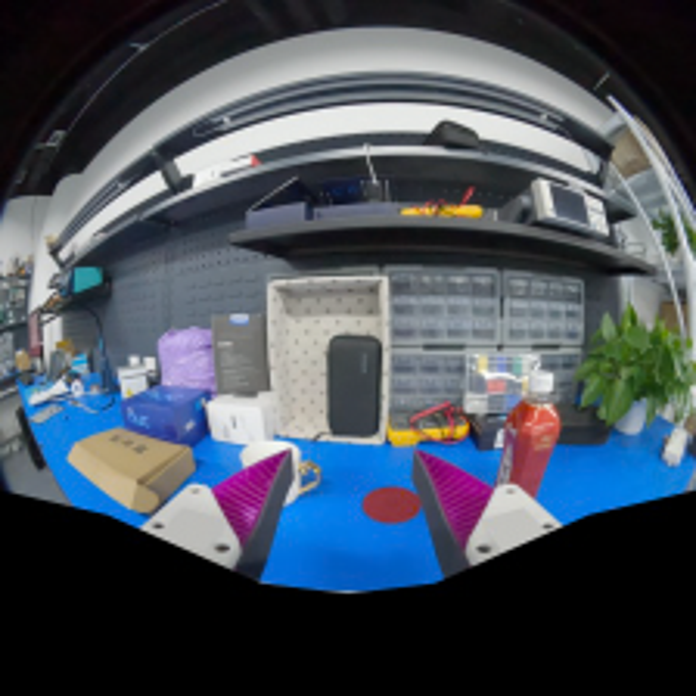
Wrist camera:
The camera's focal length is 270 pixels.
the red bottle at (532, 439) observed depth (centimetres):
21.3
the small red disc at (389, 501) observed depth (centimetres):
36.0
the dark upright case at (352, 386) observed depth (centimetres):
55.0
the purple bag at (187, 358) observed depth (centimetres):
62.4
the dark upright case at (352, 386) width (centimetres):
10.9
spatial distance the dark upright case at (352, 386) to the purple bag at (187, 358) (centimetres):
44.1
